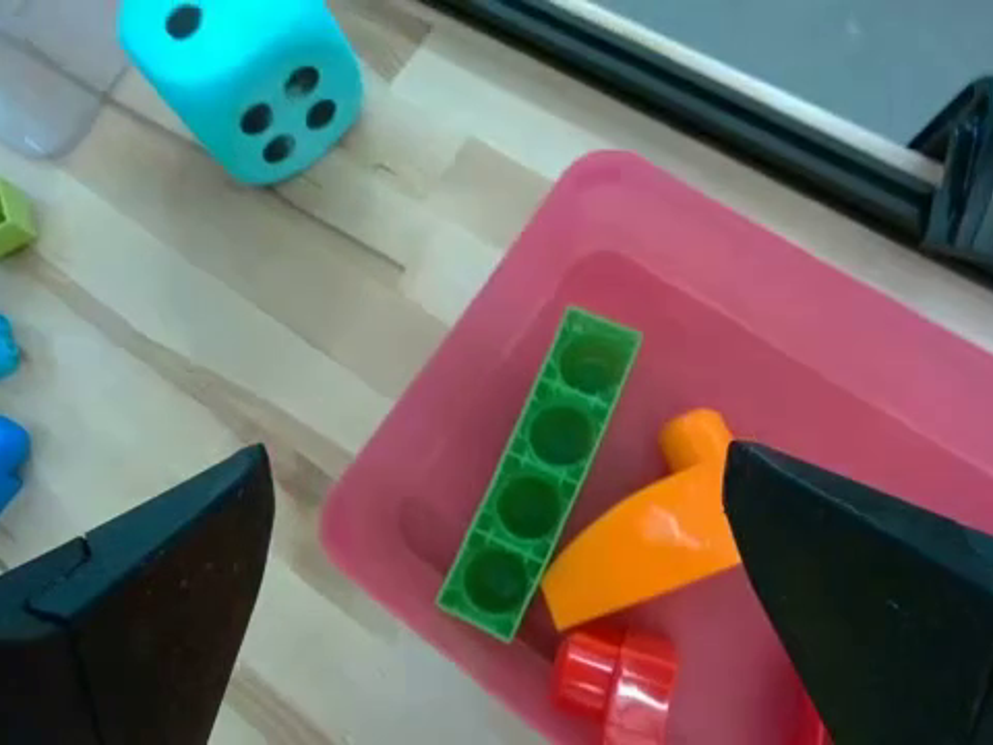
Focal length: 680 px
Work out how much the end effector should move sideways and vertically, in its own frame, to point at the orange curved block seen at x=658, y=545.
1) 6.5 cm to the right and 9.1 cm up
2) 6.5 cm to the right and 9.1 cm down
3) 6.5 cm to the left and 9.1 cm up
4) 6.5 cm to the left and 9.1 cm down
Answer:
2
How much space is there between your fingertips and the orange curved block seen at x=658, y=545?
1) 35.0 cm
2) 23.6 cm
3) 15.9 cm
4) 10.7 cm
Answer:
3
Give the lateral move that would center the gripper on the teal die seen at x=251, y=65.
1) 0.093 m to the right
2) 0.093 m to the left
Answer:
2
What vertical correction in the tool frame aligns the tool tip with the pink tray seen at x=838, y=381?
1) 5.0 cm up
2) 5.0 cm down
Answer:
2
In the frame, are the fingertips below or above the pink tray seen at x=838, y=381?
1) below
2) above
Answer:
1
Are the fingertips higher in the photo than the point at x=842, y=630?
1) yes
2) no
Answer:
1
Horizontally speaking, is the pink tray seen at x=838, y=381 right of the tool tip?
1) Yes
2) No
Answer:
1
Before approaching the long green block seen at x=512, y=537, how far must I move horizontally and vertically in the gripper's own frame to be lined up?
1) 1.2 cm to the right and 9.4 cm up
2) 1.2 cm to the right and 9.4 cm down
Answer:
2
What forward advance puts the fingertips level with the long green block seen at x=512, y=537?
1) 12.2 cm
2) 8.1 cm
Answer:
1
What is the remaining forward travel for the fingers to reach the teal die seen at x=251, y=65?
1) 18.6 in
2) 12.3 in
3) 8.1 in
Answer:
3
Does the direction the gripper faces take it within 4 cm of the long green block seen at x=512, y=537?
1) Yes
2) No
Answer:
2
